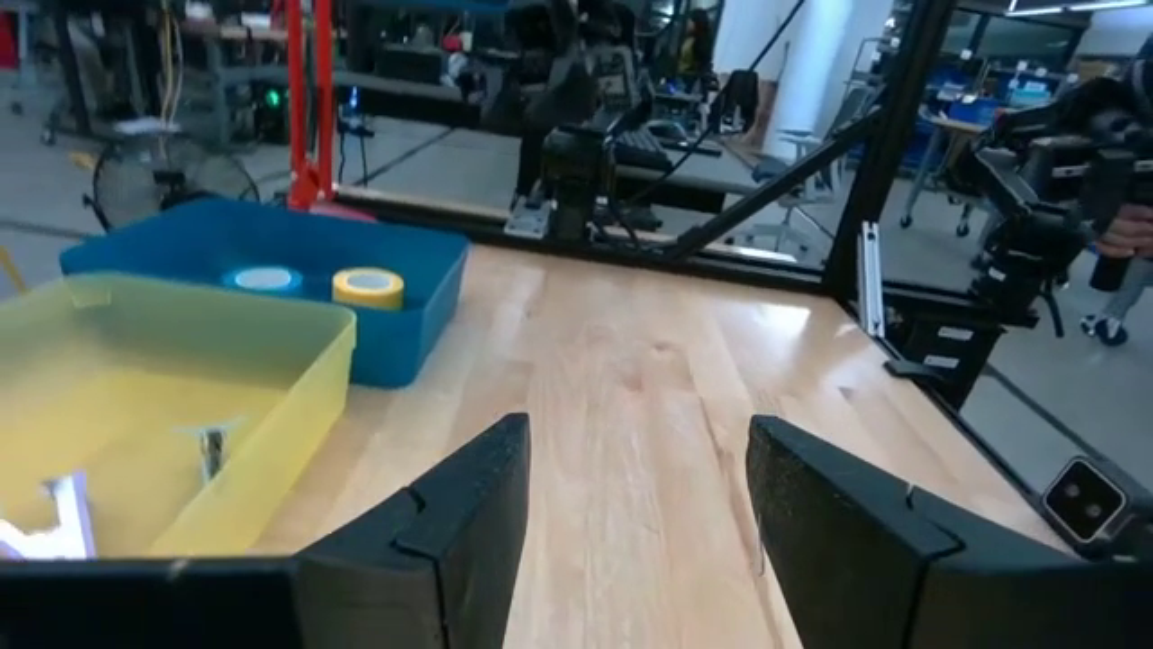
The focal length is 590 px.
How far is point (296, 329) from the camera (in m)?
0.392
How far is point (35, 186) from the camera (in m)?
2.977
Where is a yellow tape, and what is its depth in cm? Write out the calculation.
Position in the image: (366, 287)
Edge pixels: (334, 288), (402, 288)
Size in the image = 402 - 334 = 68 px
Real size ≈ 5.7 cm
Distance from the camera = focal length × real size / size in the image = 590 × 5.7 / 68 = 49.5 cm
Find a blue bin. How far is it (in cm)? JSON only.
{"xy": [209, 237], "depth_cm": 54.2}
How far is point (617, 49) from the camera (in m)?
0.522
